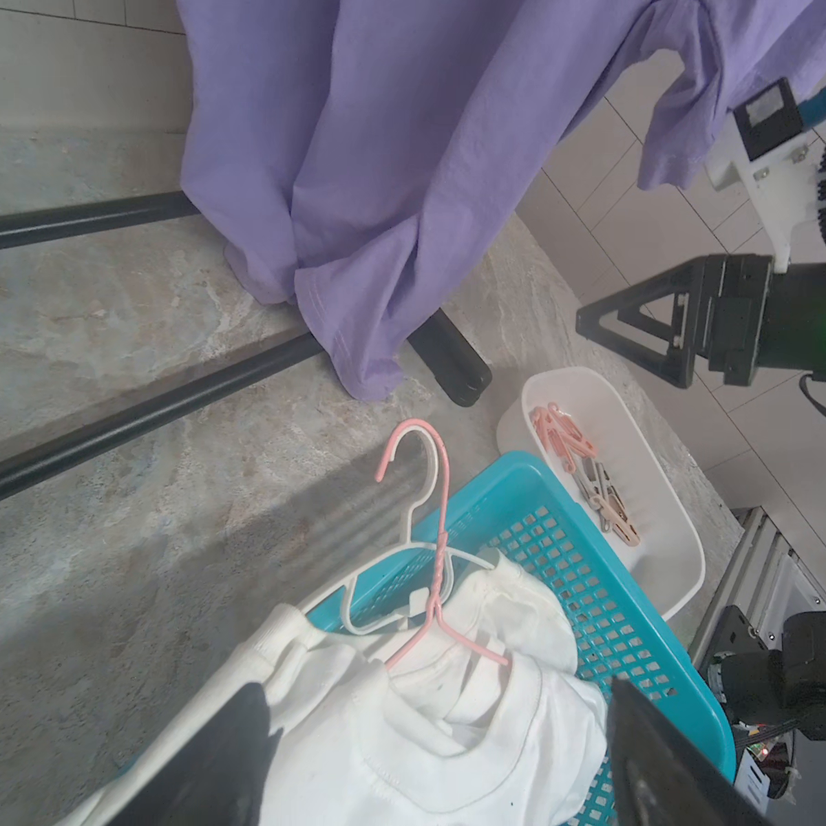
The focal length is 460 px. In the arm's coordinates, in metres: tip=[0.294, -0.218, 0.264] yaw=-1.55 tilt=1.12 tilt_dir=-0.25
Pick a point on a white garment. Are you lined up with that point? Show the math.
White garment: pixel (428, 722)
Going straight down, the gripper lands at: (297, 725)
Error right in the image ≈ 0.074 m
Error up in the image ≈ 0.004 m
Image right, in the arm's axes = (cos(yaw), sin(yaw)) = (cos(-1.55), sin(-1.55)) = (0.021, -1.000)
Image up, in the arm's axes = (-sin(yaw), cos(yaw)) = (1.000, 0.021)
Move = error right × image right + error up × image up = 0.074 × (0.021, -1.000) + 0.004 × (1.000, 0.021) = (0.006, -0.074) m
New position = tip + move = (0.294, -0.218) + (0.006, -0.074) = (0.300, -0.292) m
Distance to move = √(0.006² + (-0.074)²) = 0.074 m
Lined up (within 0.02 m)? 0.074 ≥ 0.02, so no
